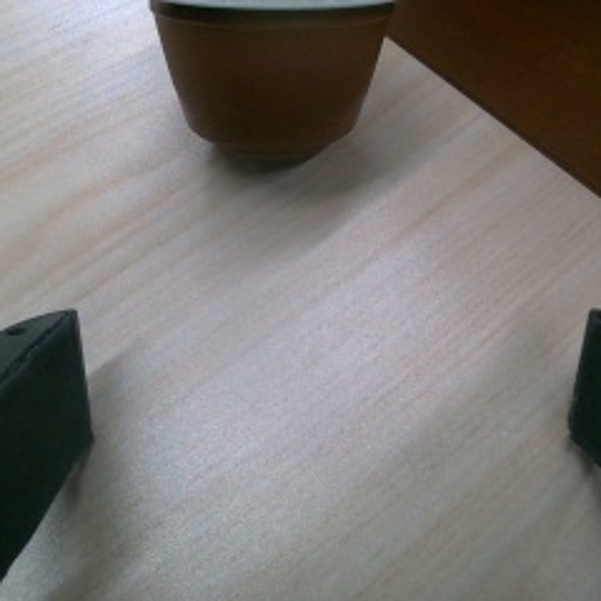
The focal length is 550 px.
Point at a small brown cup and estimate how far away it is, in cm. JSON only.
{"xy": [276, 68], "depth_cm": 9.8}
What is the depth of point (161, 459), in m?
0.10
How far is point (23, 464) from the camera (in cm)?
6.9
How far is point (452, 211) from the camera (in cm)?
12.5
